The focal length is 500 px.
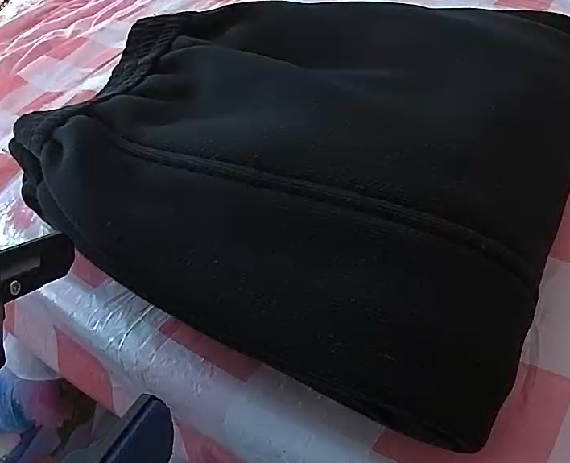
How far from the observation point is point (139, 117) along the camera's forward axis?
0.798 ft

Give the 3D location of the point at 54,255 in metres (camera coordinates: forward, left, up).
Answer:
(0.180, 0.091, -0.008)

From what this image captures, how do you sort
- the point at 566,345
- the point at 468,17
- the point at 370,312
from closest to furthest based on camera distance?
1. the point at 370,312
2. the point at 566,345
3. the point at 468,17

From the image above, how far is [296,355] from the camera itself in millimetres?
148

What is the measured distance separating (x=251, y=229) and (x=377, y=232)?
0.143ft

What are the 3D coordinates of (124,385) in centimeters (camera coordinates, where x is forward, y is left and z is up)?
(25.6, 9.1, -8.2)

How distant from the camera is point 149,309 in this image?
234mm

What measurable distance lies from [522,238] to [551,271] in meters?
0.055

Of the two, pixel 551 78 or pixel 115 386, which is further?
pixel 115 386

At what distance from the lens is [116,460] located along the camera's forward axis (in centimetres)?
8.4

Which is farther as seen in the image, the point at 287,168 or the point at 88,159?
the point at 88,159

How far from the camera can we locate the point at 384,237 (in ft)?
0.500

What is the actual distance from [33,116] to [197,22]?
13.0cm

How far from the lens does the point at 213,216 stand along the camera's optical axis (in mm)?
180

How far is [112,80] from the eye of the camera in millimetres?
318

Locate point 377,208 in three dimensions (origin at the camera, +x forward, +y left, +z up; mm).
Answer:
(158, -29, 7)

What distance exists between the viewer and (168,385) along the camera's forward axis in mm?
209

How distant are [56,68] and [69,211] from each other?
494 mm

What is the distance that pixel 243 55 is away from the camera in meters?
0.269

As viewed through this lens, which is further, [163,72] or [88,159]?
[163,72]

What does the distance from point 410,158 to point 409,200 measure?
0.022 metres

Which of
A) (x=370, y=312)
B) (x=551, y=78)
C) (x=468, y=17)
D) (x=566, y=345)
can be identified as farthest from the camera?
(x=468, y=17)

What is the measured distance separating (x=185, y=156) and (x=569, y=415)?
0.584ft
